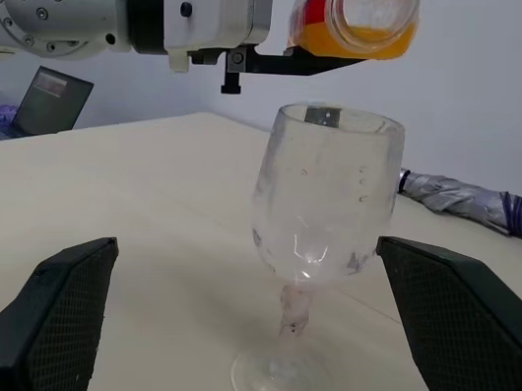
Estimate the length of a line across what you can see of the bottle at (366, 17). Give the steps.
Real span ≈ 6.1 cm
Edge pixels: (292, 17), (418, 17)
Span in the image = 418 − 292 = 126 px
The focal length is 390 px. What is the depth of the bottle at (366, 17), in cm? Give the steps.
Depth = focal length × real span ÷ span in the image = 390 × 6.1 ÷ 126 = 18.9 cm
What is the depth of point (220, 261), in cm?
37.1
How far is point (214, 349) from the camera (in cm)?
27.4
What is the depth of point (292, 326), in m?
0.247
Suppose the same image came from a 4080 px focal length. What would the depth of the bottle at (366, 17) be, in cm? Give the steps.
Depth = focal length × real span ÷ span in the image = 4080 × 6.1 ÷ 126 = 197.5 cm
